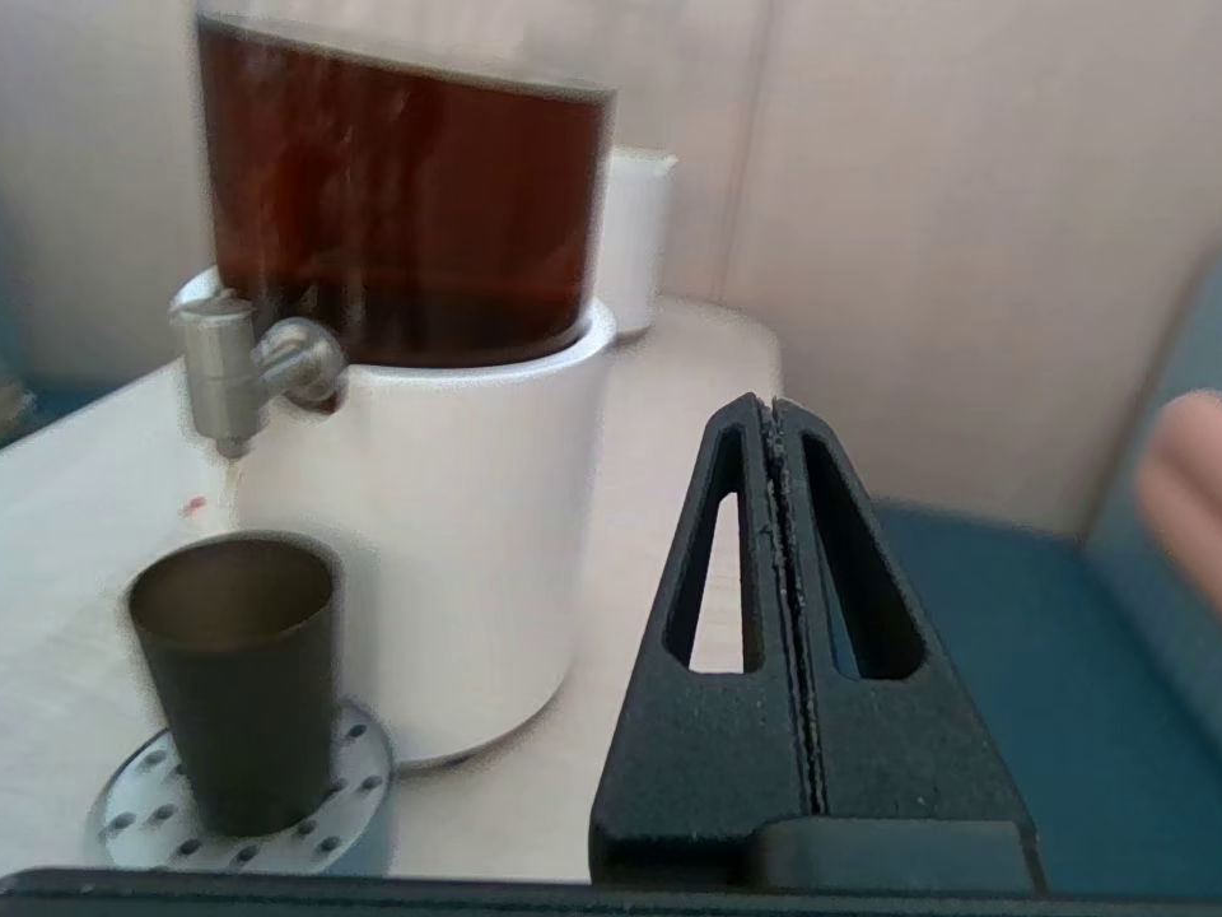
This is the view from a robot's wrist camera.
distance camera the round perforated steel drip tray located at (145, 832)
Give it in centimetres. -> 34
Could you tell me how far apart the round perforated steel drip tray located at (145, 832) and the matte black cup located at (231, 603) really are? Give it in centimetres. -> 10
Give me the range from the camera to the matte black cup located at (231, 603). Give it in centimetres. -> 34
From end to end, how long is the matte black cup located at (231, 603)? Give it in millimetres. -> 127
